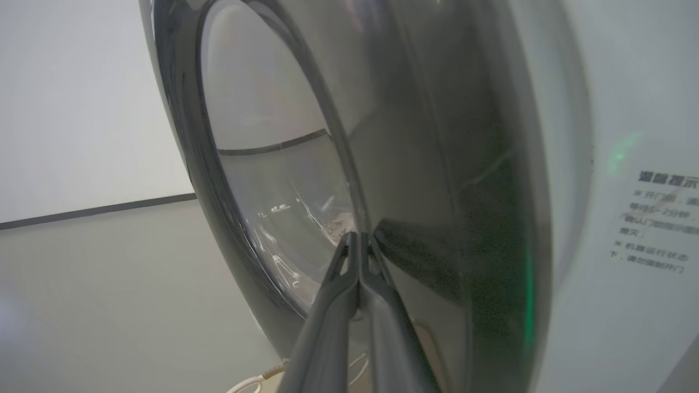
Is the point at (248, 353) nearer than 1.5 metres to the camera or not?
yep
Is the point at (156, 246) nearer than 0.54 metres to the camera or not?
nope
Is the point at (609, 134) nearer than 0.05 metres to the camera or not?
nope
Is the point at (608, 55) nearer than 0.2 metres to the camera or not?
yep
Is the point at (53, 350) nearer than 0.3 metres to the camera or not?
nope
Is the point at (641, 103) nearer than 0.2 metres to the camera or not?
yep
